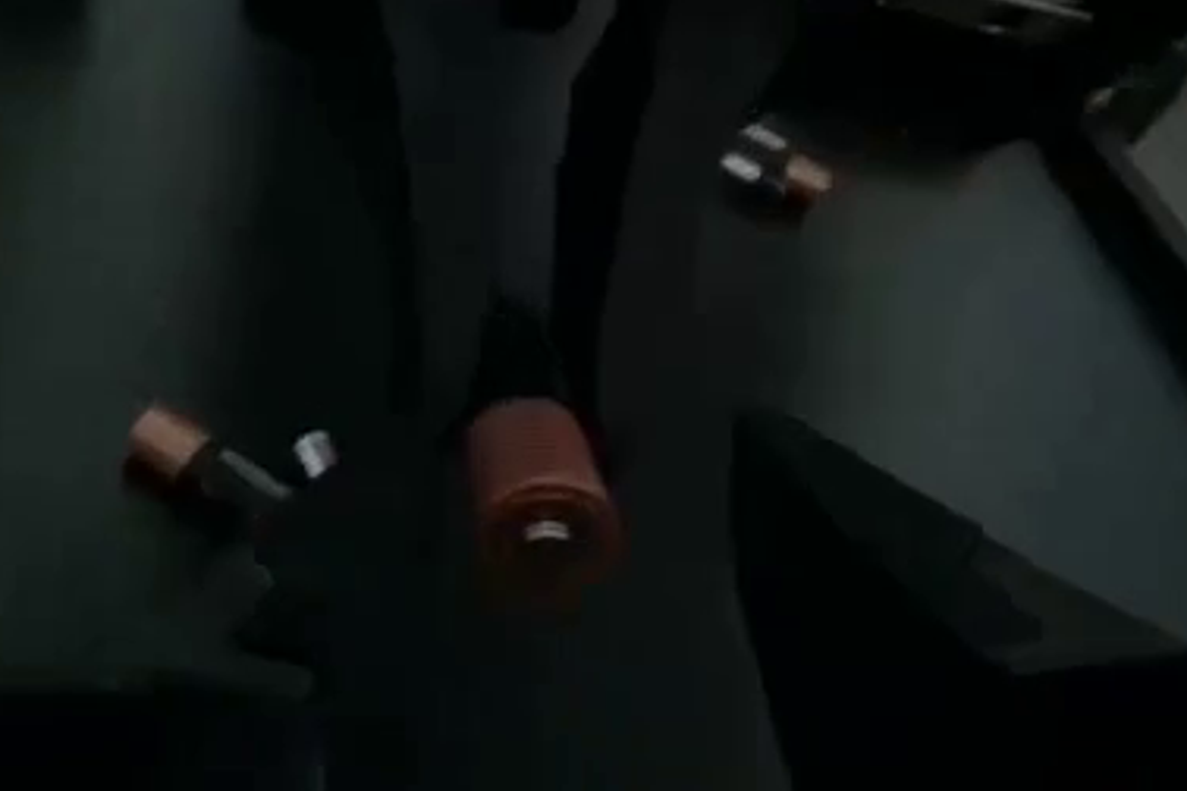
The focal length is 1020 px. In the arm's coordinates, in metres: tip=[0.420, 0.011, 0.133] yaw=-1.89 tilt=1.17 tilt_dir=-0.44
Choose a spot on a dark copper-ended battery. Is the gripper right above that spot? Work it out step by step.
Dark copper-ended battery: pixel (551, 528)
Going straight down, the gripper lands at: (563, 452)
Gap right in the image ≈ -0.004 m
Gap up in the image ≈ -0.013 m
Image right, in the arm's axes = (cos(yaw), sin(yaw)) = (cos(-1.89), sin(-1.89)) = (-0.314, -0.949)
Image up, in the arm's axes = (-sin(yaw), cos(yaw)) = (0.949, -0.314)
Move = gap right · image right + gap up · image up = -0.004 · (-0.314, -0.949) + (-0.013) · (0.949, -0.314) = (-0.011, 0.008) m
New position = tip + move = (0.420, 0.011) + (-0.011, 0.008) = (0.409, 0.019) m
Length of the move = √((-0.011)² + 0.008²) = 0.014 m
Lined up (within 0.02 m)? 0.014 < 0.02, so yes
